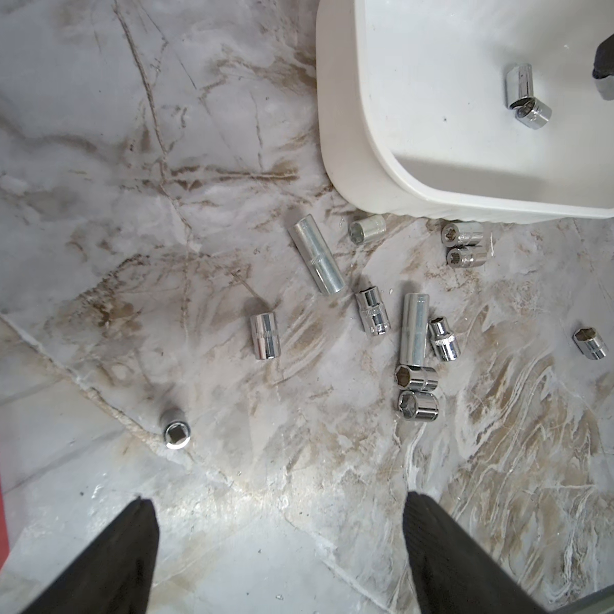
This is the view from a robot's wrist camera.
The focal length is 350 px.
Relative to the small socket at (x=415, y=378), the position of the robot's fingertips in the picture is lower.
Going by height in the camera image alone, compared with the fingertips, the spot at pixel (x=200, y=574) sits lower.
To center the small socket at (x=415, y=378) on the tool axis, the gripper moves 91mm to the right and 51mm down.
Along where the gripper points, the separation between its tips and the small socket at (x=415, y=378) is 130mm.
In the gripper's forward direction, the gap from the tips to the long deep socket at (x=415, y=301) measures 158mm.
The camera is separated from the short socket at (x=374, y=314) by 225mm.
